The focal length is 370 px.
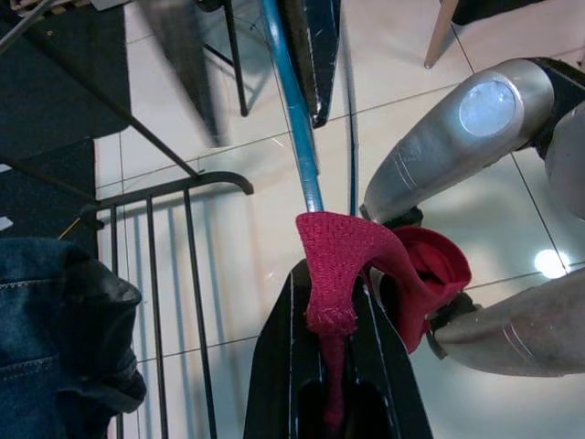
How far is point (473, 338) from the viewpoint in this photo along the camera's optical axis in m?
0.47

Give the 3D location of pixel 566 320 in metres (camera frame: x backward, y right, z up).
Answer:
(-0.344, 0.254, -0.096)

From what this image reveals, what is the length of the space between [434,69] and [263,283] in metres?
0.75

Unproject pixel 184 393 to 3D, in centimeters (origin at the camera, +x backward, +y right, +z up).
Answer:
(-88.2, -26.1, -41.9)

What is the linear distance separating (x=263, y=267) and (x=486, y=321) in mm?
580

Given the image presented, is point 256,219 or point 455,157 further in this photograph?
point 256,219

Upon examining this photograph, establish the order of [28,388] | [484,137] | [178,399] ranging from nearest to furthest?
[28,388] → [484,137] → [178,399]

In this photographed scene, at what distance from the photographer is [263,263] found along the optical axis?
93.8 cm

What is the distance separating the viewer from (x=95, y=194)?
1.15 m

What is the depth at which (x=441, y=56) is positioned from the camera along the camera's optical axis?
104.1cm

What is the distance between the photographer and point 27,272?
0.909 ft

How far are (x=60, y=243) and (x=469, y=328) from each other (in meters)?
0.47

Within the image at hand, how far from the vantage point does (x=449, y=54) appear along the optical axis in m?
1.04

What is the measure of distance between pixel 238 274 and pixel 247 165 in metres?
0.30

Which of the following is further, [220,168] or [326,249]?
[220,168]

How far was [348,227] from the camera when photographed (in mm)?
79

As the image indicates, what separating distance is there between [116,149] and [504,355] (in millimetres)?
1171

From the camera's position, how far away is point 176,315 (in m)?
0.95

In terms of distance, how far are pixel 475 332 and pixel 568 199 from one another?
196mm

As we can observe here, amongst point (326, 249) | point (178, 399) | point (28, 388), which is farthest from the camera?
point (178, 399)

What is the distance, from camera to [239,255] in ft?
3.15

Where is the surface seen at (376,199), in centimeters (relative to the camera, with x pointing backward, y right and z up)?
(-57.3, 12.7, 2.7)

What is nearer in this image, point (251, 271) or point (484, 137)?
point (484, 137)
